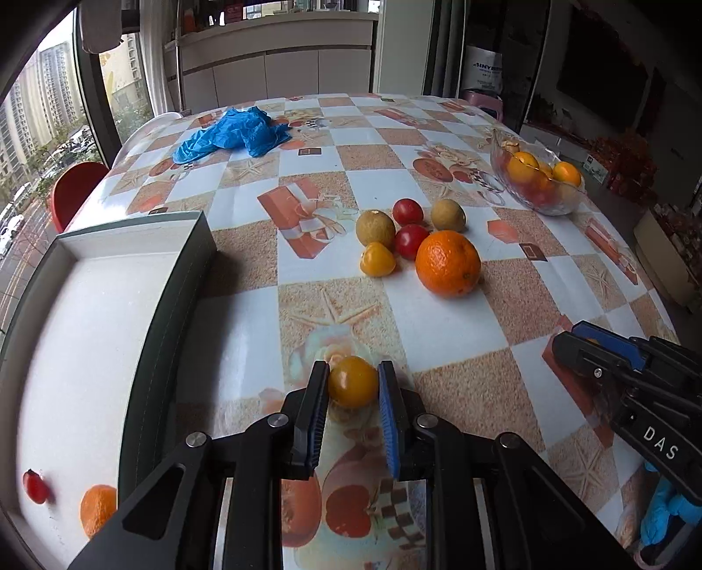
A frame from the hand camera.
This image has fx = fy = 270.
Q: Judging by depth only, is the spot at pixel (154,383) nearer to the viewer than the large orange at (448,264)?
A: Yes.
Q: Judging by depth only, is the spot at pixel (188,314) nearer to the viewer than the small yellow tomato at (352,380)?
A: No.
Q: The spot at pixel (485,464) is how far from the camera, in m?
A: Approx. 0.061 m.
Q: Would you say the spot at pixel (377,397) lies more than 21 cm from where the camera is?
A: No.
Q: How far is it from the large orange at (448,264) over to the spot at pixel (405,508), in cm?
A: Approx. 12.3 cm.
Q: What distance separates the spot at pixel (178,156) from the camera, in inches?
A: Approx. 10.4 in.
